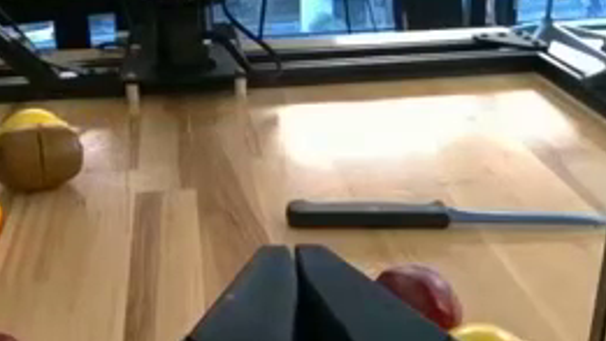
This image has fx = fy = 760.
Weighing the spot at pixel column 328, row 172 against the spot at pixel column 94, row 288 for camera distance, the nearer is the spot at pixel column 94, row 288.
The estimated depth of the spot at pixel column 198, row 119 from the camera is 679 mm.
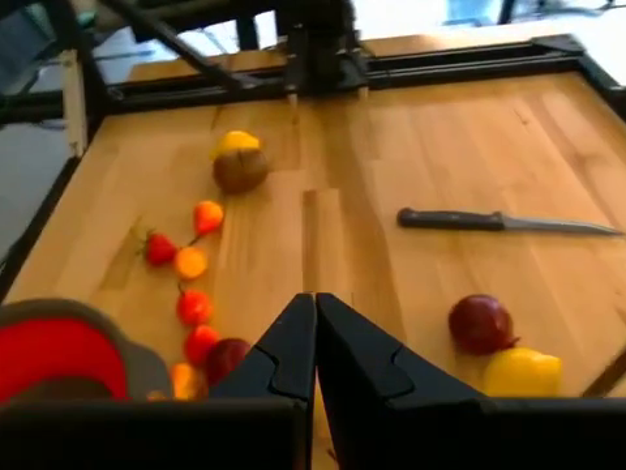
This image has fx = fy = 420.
Weighing the spot at pixel column 471, row 233 against the spot at pixel column 265, row 154 for camera distance, the nearer is the spot at pixel column 471, row 233.
The estimated depth of the spot at pixel column 116, row 277 from the camera is 432 mm.
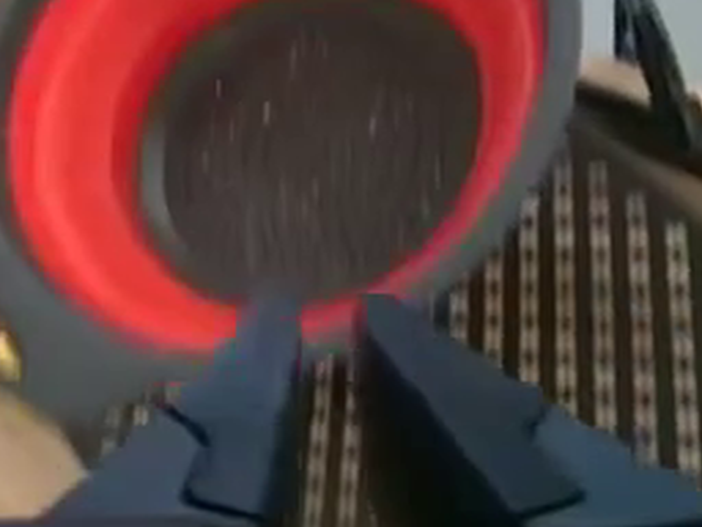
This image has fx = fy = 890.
Weighing the spot at pixel column 462, row 78 against the spot at pixel column 72, row 404 for camera distance, the nearer is the spot at pixel column 72, row 404.
The estimated depth of the spot at pixel column 404, row 311 from the camera is 101 mm.
